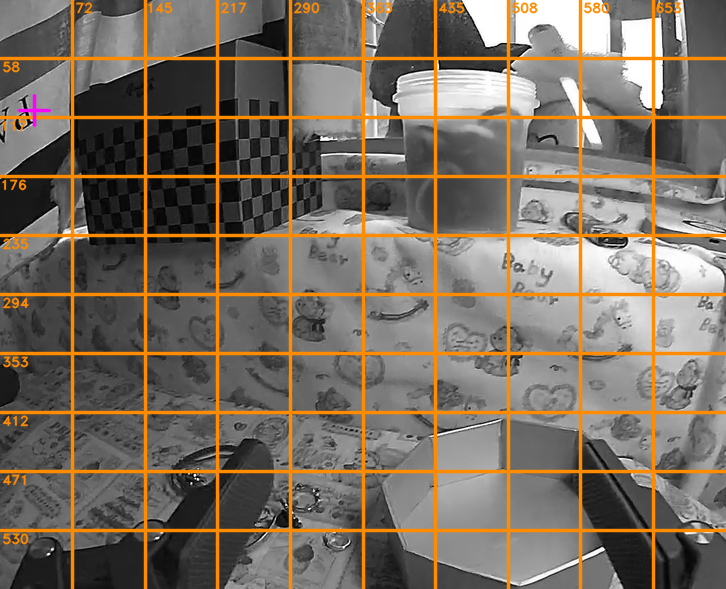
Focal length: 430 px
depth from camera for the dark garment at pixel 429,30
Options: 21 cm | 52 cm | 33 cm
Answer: 52 cm
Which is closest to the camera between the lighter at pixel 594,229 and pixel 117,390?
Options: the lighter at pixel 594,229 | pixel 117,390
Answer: the lighter at pixel 594,229
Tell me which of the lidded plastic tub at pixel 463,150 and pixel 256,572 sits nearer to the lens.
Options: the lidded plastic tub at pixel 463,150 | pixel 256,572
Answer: pixel 256,572
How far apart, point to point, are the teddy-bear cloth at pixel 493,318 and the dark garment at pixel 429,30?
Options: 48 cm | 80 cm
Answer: 48 cm
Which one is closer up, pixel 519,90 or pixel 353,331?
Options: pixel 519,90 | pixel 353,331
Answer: pixel 519,90
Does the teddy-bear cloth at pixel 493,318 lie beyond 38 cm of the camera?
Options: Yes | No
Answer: No
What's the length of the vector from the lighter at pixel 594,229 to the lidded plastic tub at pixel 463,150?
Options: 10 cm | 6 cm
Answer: 10 cm
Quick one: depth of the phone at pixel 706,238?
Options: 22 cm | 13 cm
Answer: 22 cm
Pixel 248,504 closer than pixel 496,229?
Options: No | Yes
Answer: Yes
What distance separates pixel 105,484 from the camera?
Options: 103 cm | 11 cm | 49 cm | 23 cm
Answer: 23 cm
